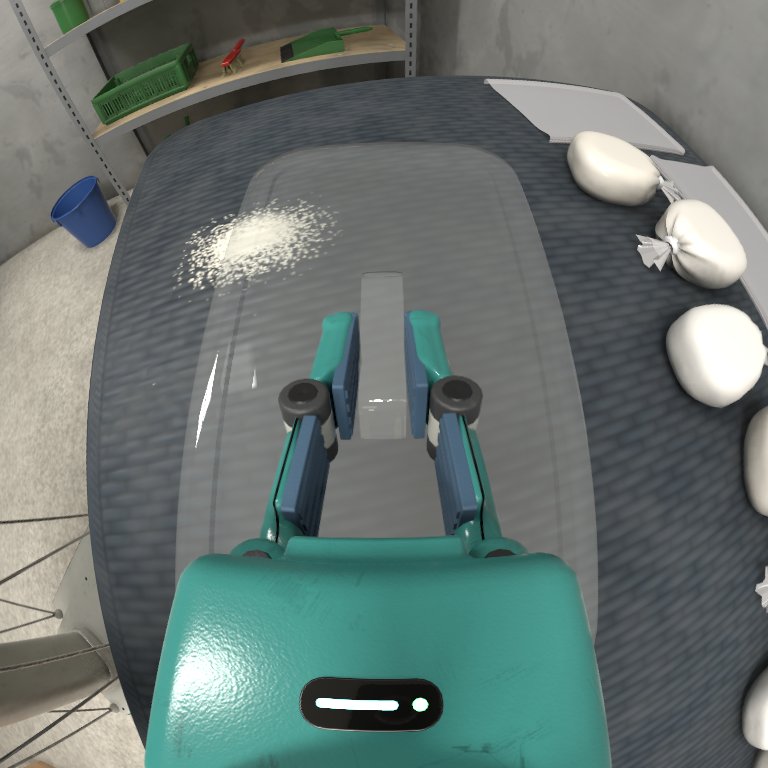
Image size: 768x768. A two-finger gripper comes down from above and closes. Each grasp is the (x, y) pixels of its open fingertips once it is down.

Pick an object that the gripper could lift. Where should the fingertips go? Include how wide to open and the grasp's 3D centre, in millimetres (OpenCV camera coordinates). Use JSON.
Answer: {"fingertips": [[659, 216], [716, 294]], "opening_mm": 90, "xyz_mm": [271, -117, 237]}

